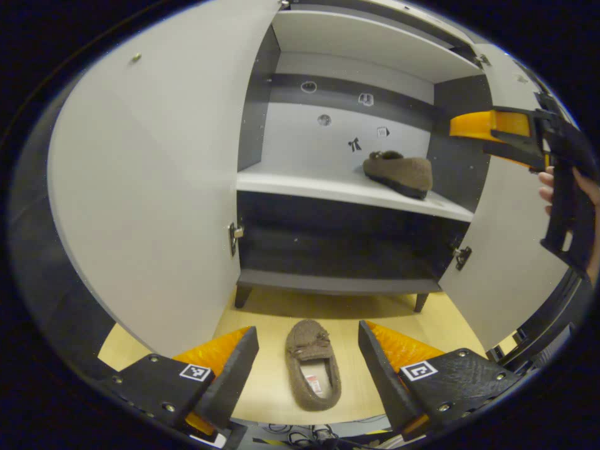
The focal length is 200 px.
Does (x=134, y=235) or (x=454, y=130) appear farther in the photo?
(x=454, y=130)

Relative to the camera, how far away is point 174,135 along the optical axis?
121 millimetres

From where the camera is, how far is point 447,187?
1.434 feet

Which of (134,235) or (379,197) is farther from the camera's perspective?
(379,197)

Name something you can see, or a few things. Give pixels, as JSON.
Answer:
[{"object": "wooden floor", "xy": [270, 387]}]

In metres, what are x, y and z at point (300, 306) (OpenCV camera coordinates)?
(0.000, 0.231, 0.461)

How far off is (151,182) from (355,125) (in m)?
0.542

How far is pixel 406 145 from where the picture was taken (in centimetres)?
51.5

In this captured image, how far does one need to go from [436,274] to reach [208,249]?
518mm

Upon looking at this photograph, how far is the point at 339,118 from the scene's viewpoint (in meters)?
0.478

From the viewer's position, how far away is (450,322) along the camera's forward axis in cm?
40.3

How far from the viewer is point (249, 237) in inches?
19.92

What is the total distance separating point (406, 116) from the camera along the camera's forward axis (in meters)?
0.467

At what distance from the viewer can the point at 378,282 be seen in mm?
391

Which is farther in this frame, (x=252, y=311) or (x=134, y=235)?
(x=252, y=311)

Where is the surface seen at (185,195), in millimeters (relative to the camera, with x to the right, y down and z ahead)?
(-107, -31, 165)

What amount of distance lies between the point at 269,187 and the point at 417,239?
0.477 m

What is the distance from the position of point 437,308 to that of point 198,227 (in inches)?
26.11
